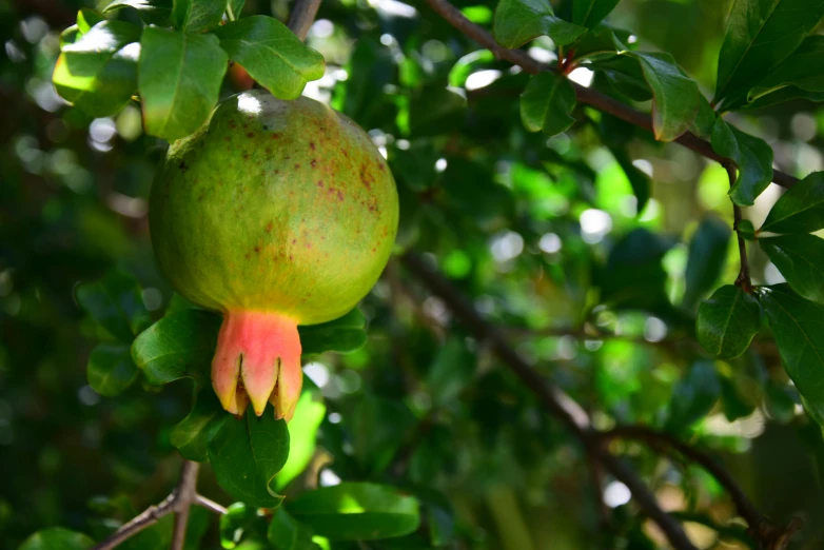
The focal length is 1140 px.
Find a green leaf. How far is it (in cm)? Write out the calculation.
Position in the image: (356, 511)
Edge pixels: (287, 508), (418, 515)
Size in the image = sqrt((418 - 287)**2 + (515 - 508)**2) = 131 px
True size ~ 4.5 cm
Depth = focal length * true size / size in the image = 1140 * 4.5 / 131 = 39.2 cm
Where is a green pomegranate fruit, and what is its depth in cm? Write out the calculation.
Position in the image: (273, 233)
Edge pixels: (257, 413), (289, 103)
Size in the image = sqrt((289 - 257)**2 + (413 - 103)**2) = 312 px
True size ~ 8.7 cm
Depth = focal length * true size / size in the image = 1140 * 8.7 / 312 = 31.8 cm
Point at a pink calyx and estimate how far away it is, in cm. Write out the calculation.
Position in the image: (257, 362)
Edge pixels: (250, 311), (262, 413)
Size in the image = sqrt((262 - 250)**2 + (413 - 311)**2) = 103 px
True size ~ 3.0 cm
Depth = focal length * true size / size in the image = 1140 * 3.0 / 103 = 33.2 cm
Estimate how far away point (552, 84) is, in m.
0.346
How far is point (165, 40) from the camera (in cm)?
28.3
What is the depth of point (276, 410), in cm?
32.6
